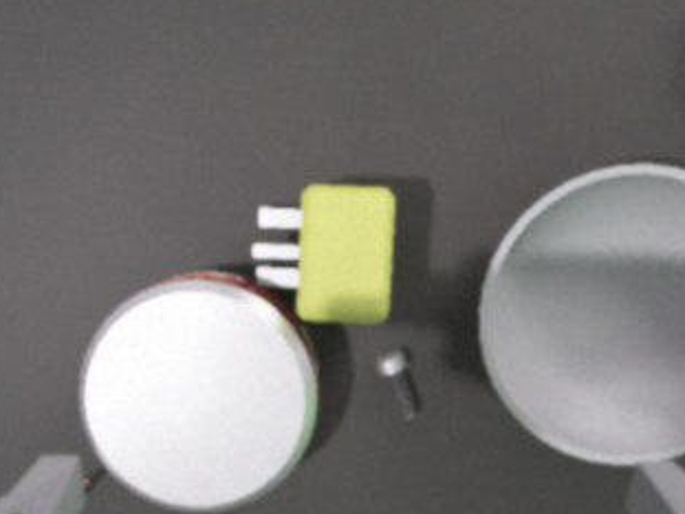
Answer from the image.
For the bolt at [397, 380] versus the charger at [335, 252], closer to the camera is the charger.
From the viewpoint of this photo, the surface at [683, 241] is 26.7 cm away.
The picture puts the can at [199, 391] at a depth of 24.2 cm.
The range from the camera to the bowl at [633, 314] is 27.5 cm.
